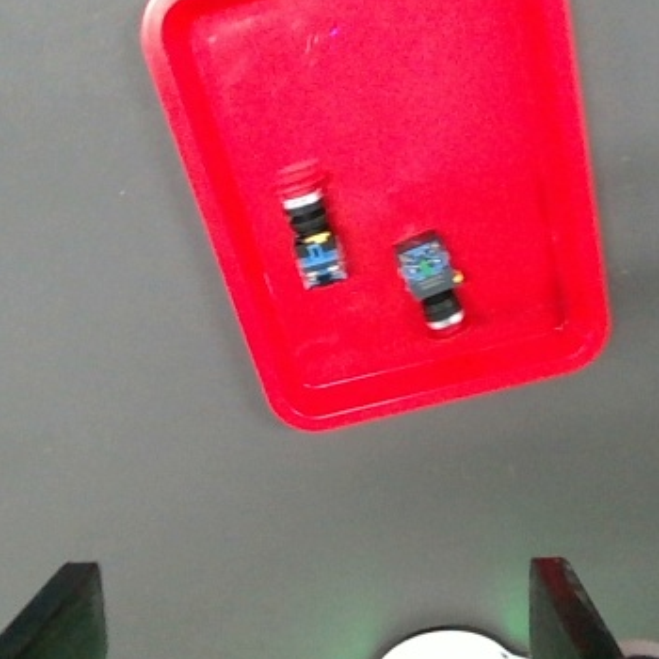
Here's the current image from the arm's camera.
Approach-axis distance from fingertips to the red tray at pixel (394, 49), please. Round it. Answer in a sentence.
The forward offset of the red tray at pixel (394, 49) from the gripper's fingertips along the approach axis is 14 inches.
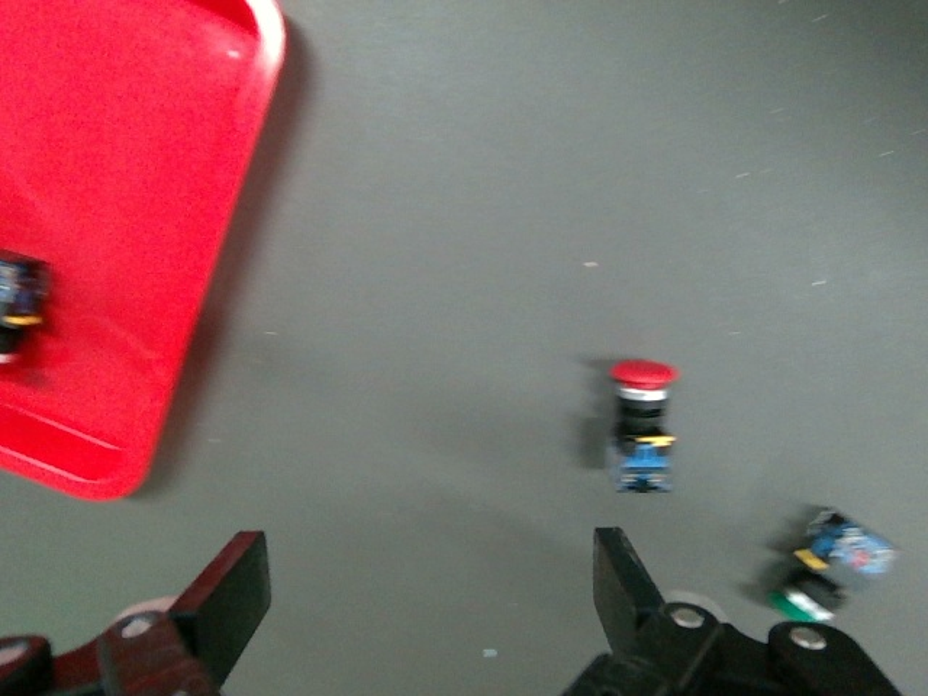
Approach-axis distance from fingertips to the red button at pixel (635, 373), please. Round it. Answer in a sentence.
The forward offset of the red button at pixel (635, 373) from the gripper's fingertips along the approach axis is 7 inches.
